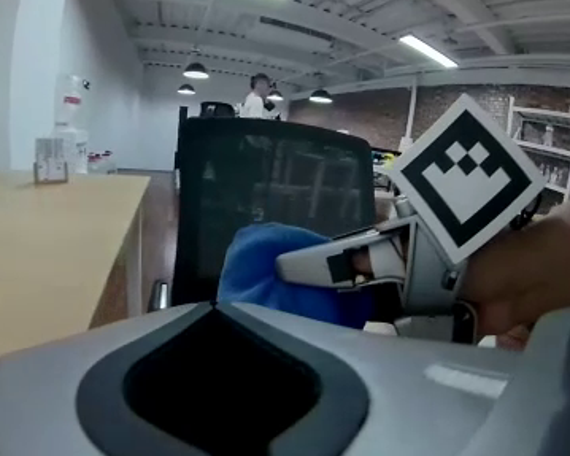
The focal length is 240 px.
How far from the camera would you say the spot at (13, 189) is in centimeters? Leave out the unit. 34.7
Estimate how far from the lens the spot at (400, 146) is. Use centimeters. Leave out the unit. 284.2
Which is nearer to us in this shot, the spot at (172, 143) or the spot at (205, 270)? spot at (205, 270)
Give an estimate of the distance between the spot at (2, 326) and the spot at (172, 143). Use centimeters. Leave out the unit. 482.3
